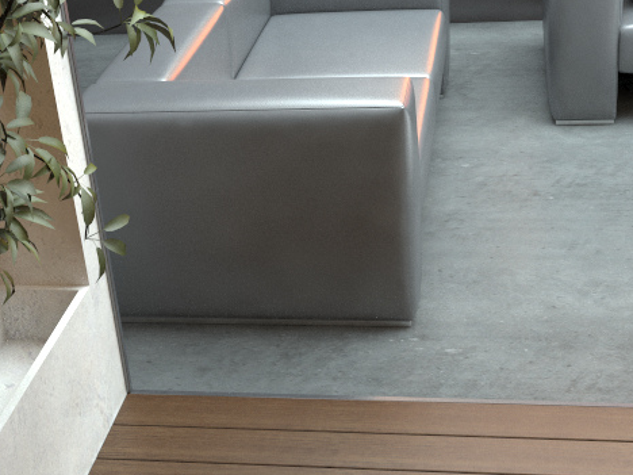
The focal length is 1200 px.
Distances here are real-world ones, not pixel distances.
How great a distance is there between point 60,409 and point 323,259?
884 millimetres

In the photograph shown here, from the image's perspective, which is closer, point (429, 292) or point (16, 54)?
point (16, 54)

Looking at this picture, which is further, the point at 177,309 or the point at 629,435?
the point at 177,309

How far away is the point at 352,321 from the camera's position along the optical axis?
3344 mm

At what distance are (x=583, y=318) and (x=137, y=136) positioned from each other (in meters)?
1.31

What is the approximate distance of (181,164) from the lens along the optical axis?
315 centimetres

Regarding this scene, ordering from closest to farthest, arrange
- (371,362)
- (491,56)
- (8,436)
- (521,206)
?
1. (8,436)
2. (371,362)
3. (521,206)
4. (491,56)

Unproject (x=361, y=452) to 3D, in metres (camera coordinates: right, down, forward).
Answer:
(0.11, 0.51, 2.83)

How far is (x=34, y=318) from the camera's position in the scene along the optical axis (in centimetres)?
288

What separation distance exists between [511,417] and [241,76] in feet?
5.70

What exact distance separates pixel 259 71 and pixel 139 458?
1.71 m

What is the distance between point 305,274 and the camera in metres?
3.25

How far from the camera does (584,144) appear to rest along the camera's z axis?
14.2 ft

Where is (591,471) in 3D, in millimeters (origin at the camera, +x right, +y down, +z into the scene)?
(614, 523, 2710)

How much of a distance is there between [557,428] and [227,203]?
1.02 meters

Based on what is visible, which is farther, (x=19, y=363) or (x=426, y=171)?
(x=426, y=171)

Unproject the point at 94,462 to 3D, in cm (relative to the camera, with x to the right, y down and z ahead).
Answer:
(-54, 54, 287)

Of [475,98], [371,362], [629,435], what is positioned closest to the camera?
[629,435]

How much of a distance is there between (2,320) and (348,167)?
0.95m

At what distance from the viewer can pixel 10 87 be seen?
2.62 meters

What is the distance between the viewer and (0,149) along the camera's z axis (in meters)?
2.22

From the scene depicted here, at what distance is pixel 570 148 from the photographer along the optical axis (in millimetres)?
4321

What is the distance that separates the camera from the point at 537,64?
512 centimetres
